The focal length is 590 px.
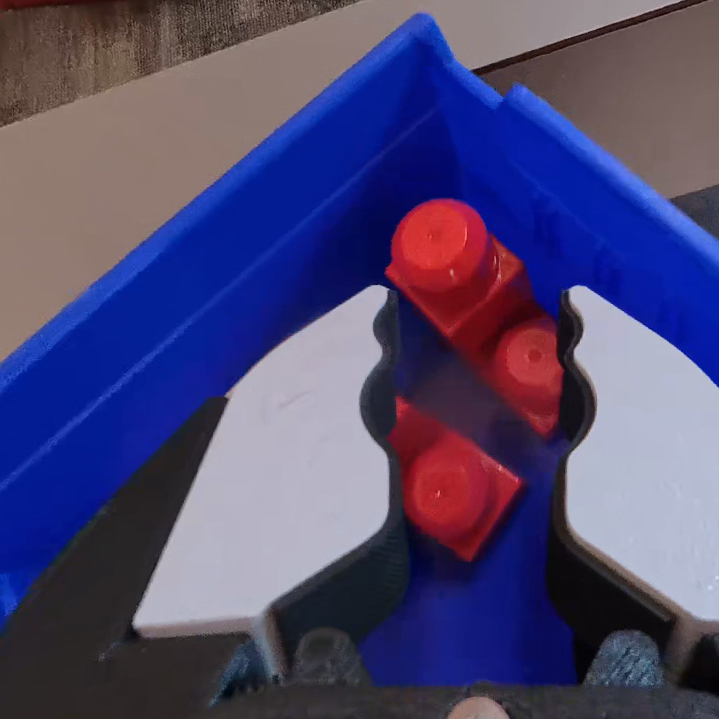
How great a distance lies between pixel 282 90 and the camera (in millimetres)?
292

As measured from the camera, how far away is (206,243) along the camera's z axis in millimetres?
161

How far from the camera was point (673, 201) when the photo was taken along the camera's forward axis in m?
0.206

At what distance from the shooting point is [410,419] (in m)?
0.200

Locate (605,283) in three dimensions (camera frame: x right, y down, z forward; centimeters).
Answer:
(6.9, -2.1, 15.1)

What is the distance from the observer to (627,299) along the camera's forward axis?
0.481 feet

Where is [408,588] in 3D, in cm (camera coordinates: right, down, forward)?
(2.0, 8.0, 20.9)

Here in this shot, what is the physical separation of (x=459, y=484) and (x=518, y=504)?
3.5 centimetres

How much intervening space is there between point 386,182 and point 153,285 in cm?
7.0

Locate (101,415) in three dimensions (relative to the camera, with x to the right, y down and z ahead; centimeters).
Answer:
(-6.9, 1.5, 18.5)

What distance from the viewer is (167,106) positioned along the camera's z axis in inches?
12.48

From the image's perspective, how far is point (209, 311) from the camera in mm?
179

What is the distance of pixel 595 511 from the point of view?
71 millimetres

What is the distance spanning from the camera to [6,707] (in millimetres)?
65
